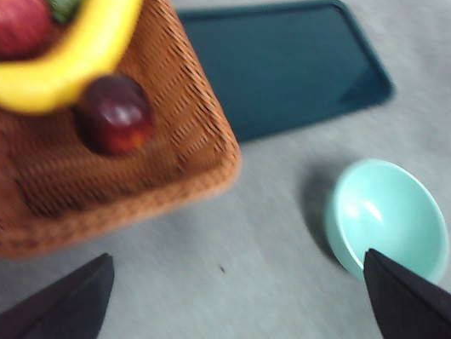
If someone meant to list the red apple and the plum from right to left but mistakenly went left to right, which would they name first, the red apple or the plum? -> The red apple.
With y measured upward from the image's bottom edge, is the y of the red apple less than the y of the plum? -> No.
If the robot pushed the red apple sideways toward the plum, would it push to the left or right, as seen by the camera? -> Right.
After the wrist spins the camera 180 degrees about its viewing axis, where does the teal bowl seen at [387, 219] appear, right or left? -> Left.
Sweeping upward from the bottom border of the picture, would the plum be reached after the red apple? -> No.
